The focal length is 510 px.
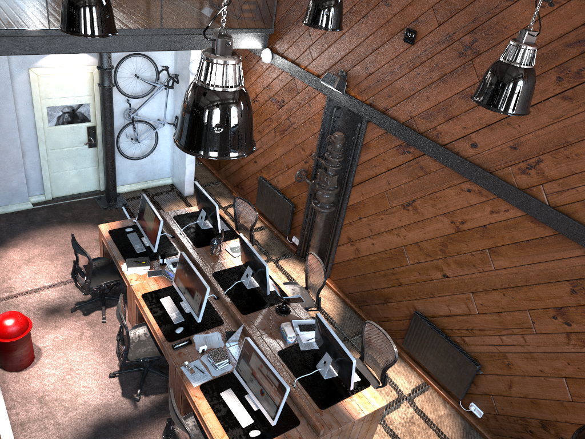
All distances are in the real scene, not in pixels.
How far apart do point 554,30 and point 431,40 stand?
1.33 meters

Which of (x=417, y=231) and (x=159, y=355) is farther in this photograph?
(x=417, y=231)

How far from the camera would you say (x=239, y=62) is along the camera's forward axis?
2481 millimetres

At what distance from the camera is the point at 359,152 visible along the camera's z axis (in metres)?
6.69

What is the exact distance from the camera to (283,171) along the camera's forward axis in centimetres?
825

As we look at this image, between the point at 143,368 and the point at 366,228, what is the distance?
11.0 feet

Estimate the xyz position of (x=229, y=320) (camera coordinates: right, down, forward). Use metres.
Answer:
(-0.72, 1.17, 5.86)

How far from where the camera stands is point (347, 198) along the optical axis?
23.1 ft

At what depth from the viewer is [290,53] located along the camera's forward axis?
7.44 m

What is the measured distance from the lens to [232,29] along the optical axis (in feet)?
23.7

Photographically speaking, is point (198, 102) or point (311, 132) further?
point (311, 132)

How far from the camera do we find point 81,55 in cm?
771

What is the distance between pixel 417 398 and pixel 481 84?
4057 mm

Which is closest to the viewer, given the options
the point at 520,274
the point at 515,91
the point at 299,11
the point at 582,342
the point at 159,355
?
the point at 515,91

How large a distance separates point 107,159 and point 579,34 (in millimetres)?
6787

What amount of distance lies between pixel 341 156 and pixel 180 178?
11.8 ft

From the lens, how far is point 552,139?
4.61 m

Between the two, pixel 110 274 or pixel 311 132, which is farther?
pixel 311 132

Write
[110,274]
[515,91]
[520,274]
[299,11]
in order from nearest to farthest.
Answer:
1. [515,91]
2. [520,274]
3. [110,274]
4. [299,11]

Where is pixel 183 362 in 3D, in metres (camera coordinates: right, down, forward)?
(-1.13, 1.49, 5.26)

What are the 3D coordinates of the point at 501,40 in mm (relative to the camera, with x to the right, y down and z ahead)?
(1984, -1697, 4801)

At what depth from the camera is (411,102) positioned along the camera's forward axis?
5.83 m

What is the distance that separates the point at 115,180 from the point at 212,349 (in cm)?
429
